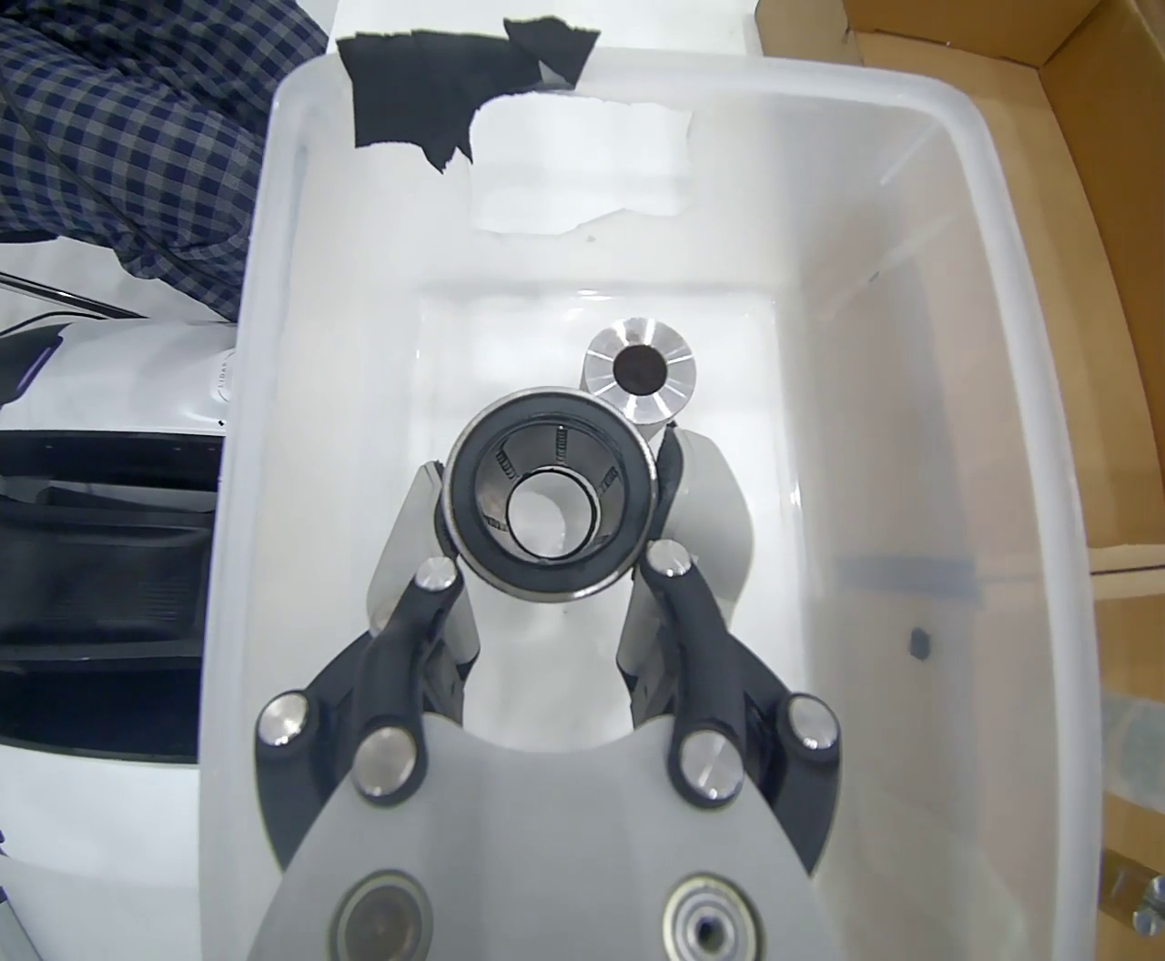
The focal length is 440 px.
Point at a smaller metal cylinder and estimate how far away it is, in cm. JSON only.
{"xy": [637, 365], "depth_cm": 14.5}
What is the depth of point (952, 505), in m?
0.118
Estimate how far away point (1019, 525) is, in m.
0.099
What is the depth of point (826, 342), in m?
0.175
